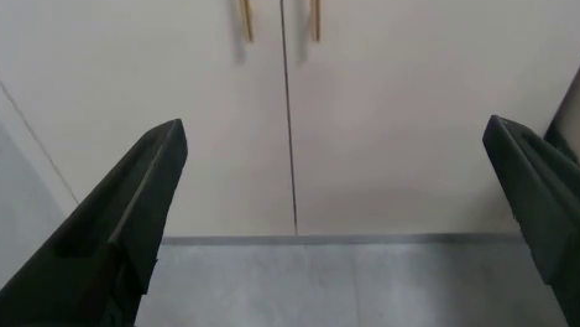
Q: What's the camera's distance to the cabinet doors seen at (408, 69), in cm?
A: Roughly 52.5 cm
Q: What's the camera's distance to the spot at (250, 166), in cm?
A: Roughly 66.0 cm
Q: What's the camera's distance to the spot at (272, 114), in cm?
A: Roughly 58.3 cm
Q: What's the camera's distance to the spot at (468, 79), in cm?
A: Roughly 53.6 cm
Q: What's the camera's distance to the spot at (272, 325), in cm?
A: Roughly 79.4 cm
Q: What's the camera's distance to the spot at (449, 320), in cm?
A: Roughly 77.8 cm
